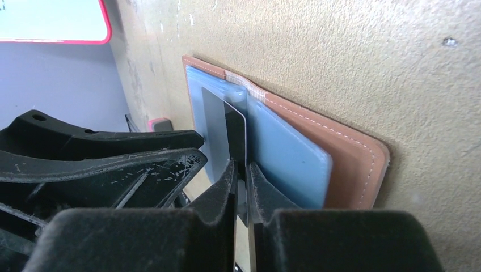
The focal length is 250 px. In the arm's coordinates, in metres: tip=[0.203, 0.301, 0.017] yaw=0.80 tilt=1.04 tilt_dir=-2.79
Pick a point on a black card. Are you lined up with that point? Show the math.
Black card: pixel (238, 133)
Spot straight below the gripper: (255, 160)
Gap right in the image ~ 0.000 m
Gap up in the image ~ 0.022 m
Image right, in the arm's axes = (cos(yaw), sin(yaw)) = (cos(0.80), sin(0.80)) = (0.697, 0.717)
Image up, in the arm's axes = (-sin(yaw), cos(yaw)) = (-0.717, 0.697)
Move = gap right * image right + gap up * image up = 0.000 * (0.697, 0.717) + 0.022 * (-0.717, 0.697) = (-0.016, 0.015) m
Goal = tip + move = (0.203, 0.301) + (-0.016, 0.015) = (0.187, 0.316) m
Distance to move = sqrt((-0.016)**2 + 0.015**2) = 0.022 m
Lined up (within 0.02 m)? 0.022 >= 0.02, so no
